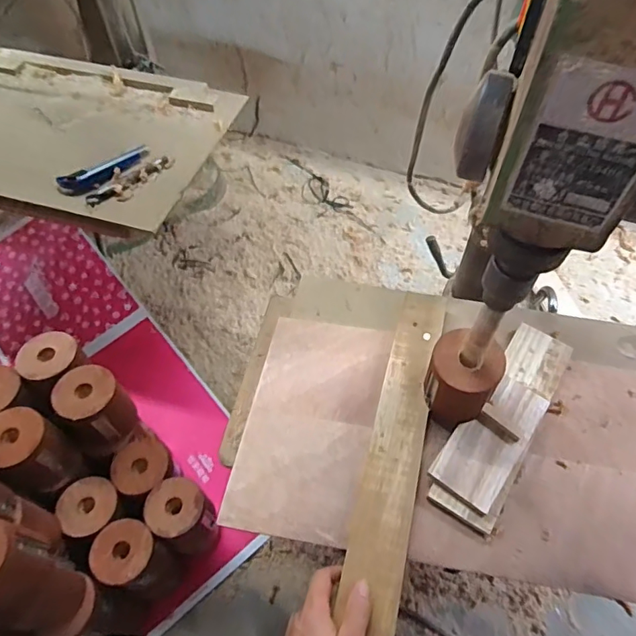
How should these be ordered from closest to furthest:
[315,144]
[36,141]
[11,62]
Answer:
1. [36,141]
2. [11,62]
3. [315,144]

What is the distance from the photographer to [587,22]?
0.216 metres

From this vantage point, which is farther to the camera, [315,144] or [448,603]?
[315,144]

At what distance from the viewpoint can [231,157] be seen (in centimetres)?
135.6

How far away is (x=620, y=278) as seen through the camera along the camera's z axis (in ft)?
3.629

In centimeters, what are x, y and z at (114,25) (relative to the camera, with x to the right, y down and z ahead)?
(-37.0, -53.7, 93.3)

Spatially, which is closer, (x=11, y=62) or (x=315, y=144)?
(x=11, y=62)

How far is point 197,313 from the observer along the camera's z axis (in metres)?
1.056

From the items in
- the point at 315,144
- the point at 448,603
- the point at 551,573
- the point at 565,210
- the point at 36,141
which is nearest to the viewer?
the point at 565,210

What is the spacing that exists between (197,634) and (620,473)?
2.162ft

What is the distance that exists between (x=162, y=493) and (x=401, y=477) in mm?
345

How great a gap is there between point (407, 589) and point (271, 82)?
3.831 ft

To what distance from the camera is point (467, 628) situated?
2.432ft

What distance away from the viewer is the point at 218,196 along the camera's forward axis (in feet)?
4.166

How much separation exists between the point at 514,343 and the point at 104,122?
793 millimetres

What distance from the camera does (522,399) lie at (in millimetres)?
575

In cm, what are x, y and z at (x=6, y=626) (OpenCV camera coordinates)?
(-31.9, 31.7, 52.5)

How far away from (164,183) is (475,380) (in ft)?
1.922

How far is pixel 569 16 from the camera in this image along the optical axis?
0.218m

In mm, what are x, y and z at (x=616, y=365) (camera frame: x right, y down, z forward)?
(395, 63, 620)

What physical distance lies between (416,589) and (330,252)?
0.727m

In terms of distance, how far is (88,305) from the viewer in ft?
3.528

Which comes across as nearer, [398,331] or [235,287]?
[398,331]
